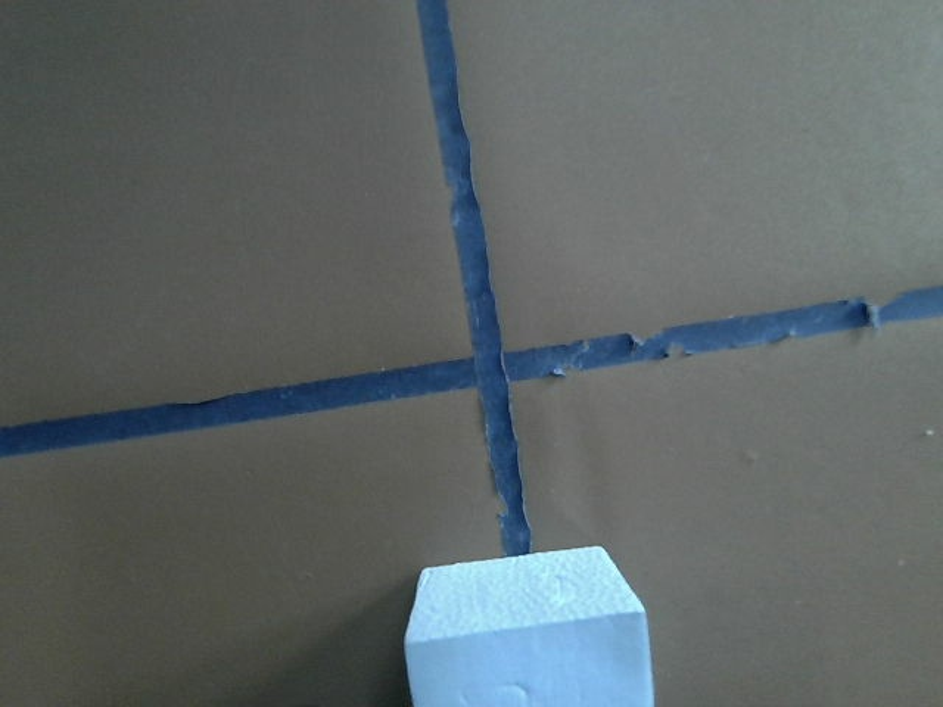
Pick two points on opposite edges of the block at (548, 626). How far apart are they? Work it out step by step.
Real span: about 5.8 cm
Edges: (408, 626), (646, 626)
Span in the image = 646 - 408 = 238 px
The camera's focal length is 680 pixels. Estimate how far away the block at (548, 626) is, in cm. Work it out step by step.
Distance = focal length * real span / span in the image = 680 * 5.8 / 238 = 16.6 cm
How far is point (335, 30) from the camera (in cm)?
22.7
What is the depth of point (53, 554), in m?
0.22
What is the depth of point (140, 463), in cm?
22.3
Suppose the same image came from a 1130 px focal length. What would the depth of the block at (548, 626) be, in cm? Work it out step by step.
Distance = focal length * real span / span in the image = 1130 * 5.8 / 238 = 27.5 cm
